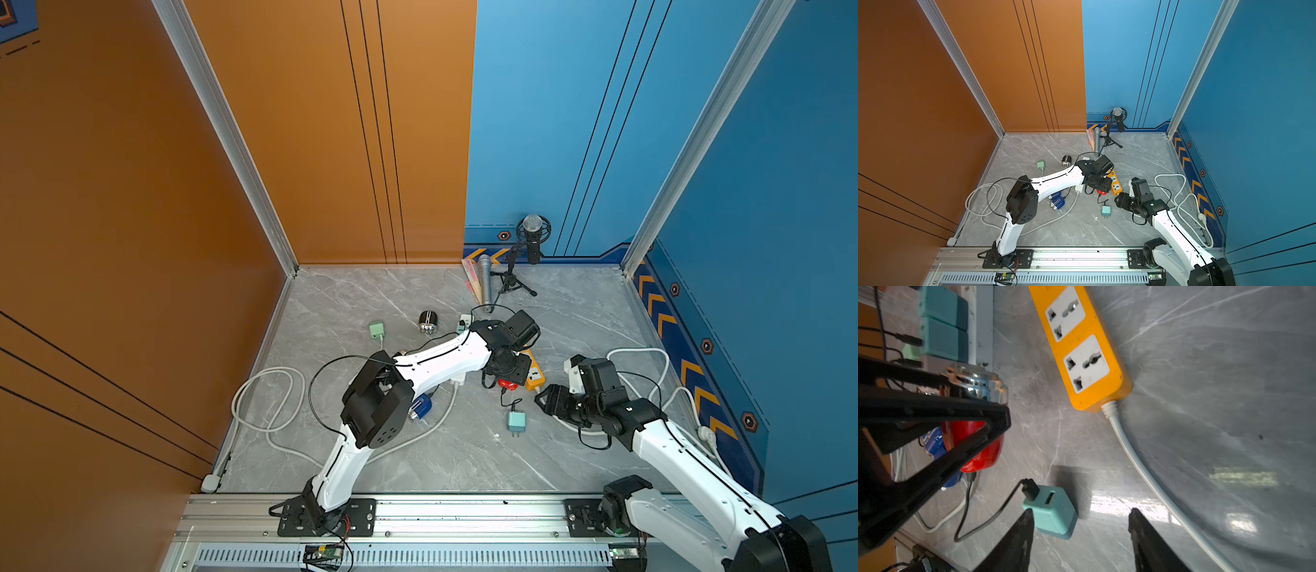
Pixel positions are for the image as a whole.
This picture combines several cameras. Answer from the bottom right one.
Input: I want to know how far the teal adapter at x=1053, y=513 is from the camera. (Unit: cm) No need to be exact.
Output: 15 centimeters.
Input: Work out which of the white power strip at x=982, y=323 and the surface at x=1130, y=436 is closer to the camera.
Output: The surface at x=1130, y=436.
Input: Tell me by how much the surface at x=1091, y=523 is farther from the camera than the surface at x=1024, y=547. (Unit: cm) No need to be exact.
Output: 9 centimeters.
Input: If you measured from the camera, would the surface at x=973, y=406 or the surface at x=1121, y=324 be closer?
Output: The surface at x=973, y=406.
